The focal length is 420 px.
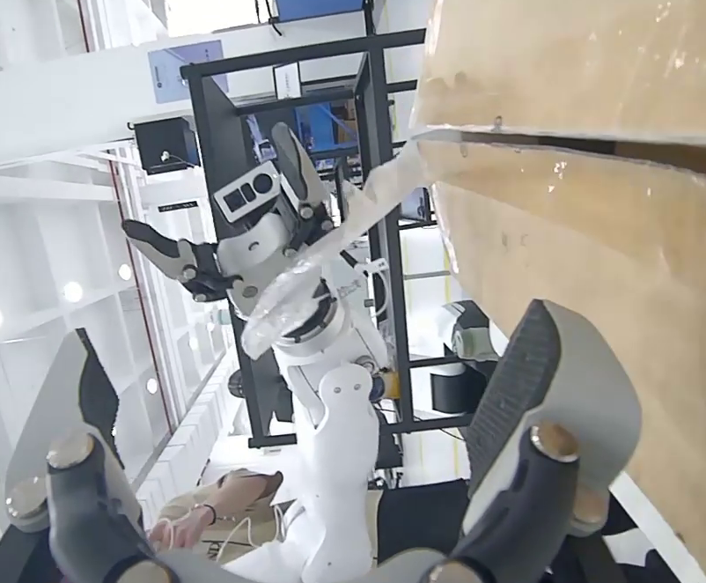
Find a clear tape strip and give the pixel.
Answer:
(368, 200)

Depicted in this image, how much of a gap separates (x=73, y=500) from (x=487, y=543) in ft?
0.22

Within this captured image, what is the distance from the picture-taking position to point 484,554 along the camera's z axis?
2.54 inches

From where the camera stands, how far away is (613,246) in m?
0.17

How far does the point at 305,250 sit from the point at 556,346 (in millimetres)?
230

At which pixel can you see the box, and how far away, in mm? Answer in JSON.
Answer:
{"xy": [650, 218], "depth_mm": 144}

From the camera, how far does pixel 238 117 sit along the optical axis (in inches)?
41.13

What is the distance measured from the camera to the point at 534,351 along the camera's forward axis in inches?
3.53

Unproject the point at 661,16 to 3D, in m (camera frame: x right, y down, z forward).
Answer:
(0.088, -0.078, 0.121)

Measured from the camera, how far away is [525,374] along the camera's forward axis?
8.9 centimetres

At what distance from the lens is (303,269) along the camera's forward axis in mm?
289

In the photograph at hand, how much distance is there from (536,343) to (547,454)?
0.03 metres

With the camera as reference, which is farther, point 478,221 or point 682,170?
point 478,221

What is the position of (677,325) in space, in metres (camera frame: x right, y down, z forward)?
(0.101, 0.012, 0.139)

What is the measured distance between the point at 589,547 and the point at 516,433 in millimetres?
24

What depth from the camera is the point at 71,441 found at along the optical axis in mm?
73

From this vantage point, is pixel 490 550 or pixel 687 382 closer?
pixel 490 550

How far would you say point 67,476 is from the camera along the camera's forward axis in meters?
0.07

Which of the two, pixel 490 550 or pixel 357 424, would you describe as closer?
pixel 490 550
